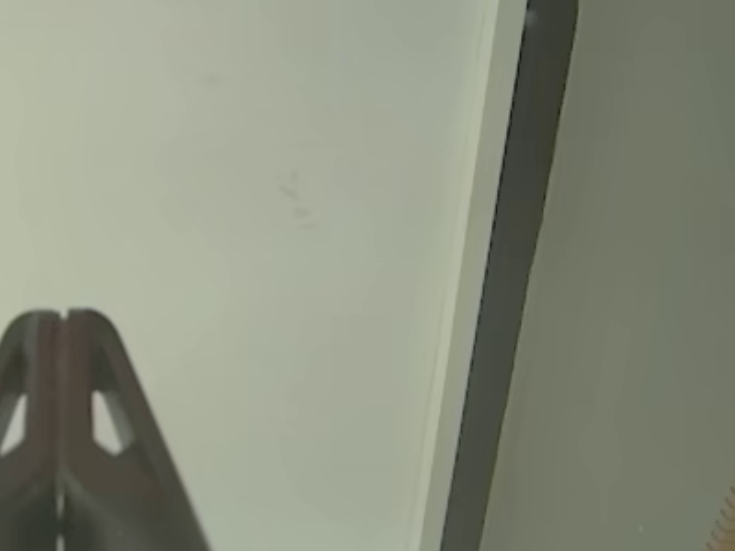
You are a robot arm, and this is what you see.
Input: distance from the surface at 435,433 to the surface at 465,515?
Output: 9.9 centimeters
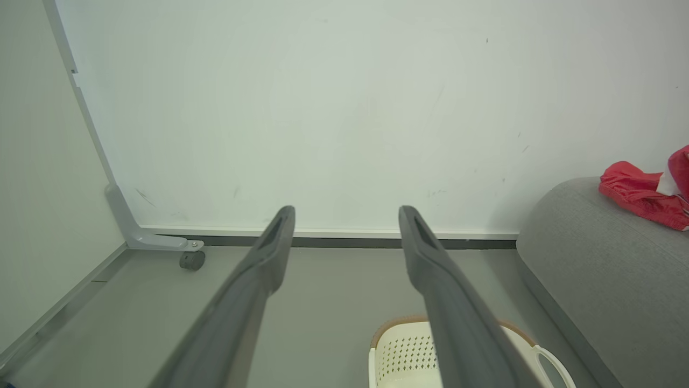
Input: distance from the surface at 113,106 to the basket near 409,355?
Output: 86.5 centimeters
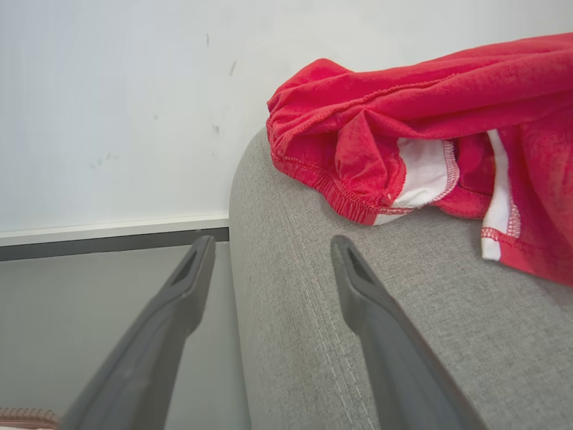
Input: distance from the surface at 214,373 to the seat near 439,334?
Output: 37.9 centimeters
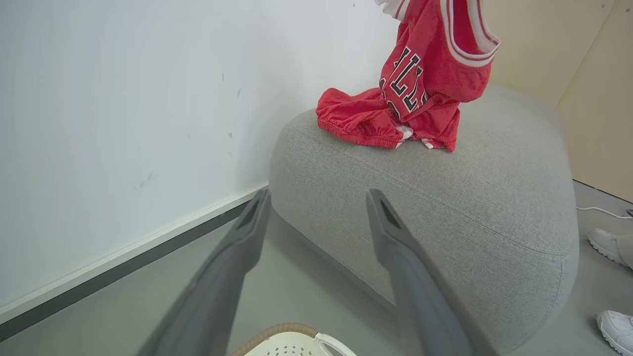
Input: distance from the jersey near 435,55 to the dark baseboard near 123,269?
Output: 68.6 centimeters
